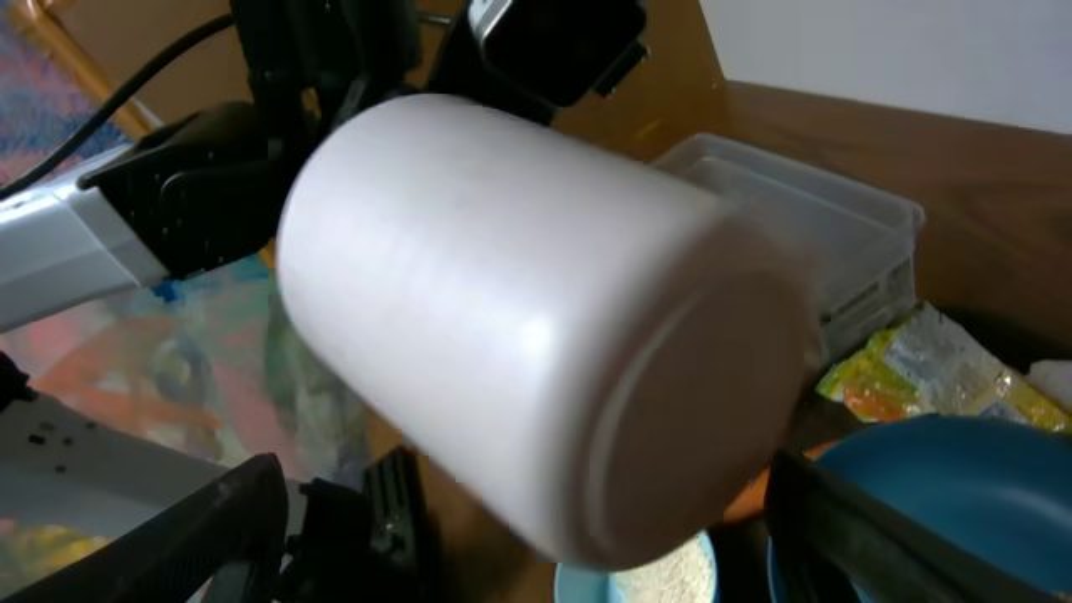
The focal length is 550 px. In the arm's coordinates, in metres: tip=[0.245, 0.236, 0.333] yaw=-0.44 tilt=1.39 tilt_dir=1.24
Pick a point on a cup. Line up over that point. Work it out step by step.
Cup: at (521, 319)
Where the gripper would land: (529, 498)
Error right in the image ≈ 0.020 m
Error up in the image ≈ -0.003 m
Image right, in the arm's axes = (cos(yaw), sin(yaw)) = (cos(-0.44), sin(-0.44)) = (0.905, -0.426)
Image up, in the arm's axes = (-sin(yaw), cos(yaw)) = (0.426, 0.905)
Move = error right × image right + error up × image up = 0.020 × (0.905, -0.426) + (-0.003) × (0.426, 0.905) = (0.017, -0.011) m
Goal = tip + move = (0.245, 0.236) + (0.017, -0.011) = (0.262, 0.225) m
Length of the move = √(0.017² + (-0.011)²) = 0.02025 m
Lined up to begin with (within 0.02 m)? 0.02025 ≥ 0.02, so no
